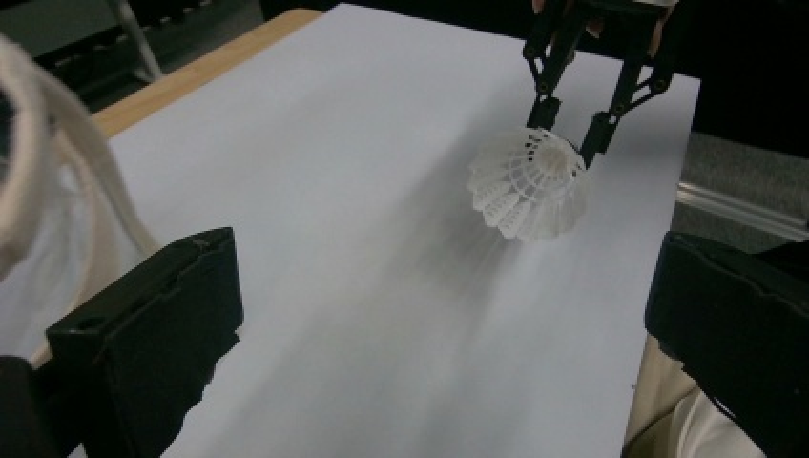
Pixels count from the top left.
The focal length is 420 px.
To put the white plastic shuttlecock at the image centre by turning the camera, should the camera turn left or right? right
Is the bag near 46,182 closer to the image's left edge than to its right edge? yes
